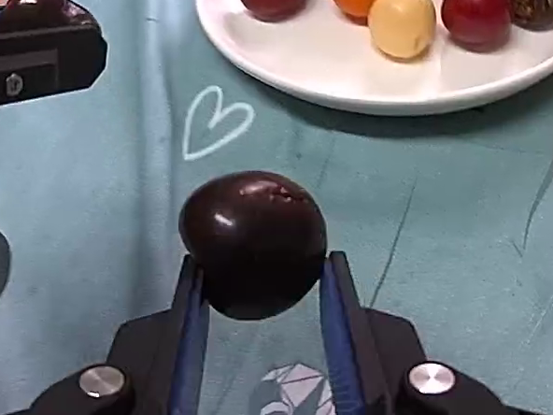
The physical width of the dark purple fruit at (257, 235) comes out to 2.7 centimetres.
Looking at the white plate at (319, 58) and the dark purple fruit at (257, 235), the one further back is the white plate.
